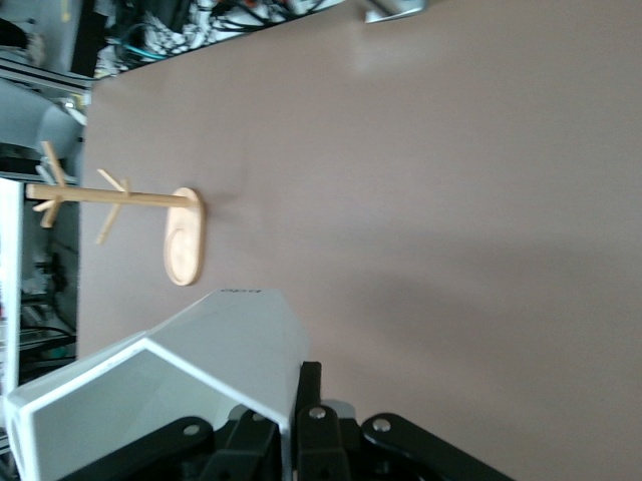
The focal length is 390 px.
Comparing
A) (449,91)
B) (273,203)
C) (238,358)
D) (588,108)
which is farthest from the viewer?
(273,203)

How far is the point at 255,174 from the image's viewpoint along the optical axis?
0.72 m

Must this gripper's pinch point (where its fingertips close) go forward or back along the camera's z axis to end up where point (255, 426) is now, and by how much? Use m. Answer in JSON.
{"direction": "back", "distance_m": 0.052}

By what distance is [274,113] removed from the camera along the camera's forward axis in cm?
67.9

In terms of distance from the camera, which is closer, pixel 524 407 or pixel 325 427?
pixel 325 427

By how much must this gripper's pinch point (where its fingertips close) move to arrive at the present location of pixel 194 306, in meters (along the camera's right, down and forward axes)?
(-0.047, -0.031, 0.009)

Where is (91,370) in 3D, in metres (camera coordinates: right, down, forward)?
(-0.082, 0.045, 0.136)

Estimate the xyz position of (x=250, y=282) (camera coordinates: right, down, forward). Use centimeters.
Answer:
(-13.8, 7.5, 73.2)

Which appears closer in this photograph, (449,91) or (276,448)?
(276,448)

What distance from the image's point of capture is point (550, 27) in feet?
1.29

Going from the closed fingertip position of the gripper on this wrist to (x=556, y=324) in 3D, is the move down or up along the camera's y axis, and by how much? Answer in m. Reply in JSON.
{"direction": "down", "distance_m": 0.025}

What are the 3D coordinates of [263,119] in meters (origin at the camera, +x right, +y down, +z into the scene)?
(-0.109, -0.221, 0.698)

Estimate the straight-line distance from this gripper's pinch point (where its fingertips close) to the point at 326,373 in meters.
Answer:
0.47

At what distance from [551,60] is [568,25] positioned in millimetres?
34

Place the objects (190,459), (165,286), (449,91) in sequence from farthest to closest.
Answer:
(165,286) > (449,91) > (190,459)

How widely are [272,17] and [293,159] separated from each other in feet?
0.85

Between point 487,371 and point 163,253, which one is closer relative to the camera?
point 487,371

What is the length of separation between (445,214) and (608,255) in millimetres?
169

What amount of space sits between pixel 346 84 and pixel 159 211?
0.62 metres

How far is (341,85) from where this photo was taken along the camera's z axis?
57.7 cm

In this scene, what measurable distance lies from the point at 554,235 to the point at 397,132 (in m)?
0.23

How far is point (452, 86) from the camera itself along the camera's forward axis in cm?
46.4

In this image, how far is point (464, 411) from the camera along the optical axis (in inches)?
18.11

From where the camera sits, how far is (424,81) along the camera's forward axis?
488 mm

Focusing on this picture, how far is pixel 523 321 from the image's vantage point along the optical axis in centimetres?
41.6

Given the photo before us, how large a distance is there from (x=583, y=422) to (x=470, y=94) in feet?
1.21

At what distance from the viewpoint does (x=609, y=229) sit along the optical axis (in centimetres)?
36.5
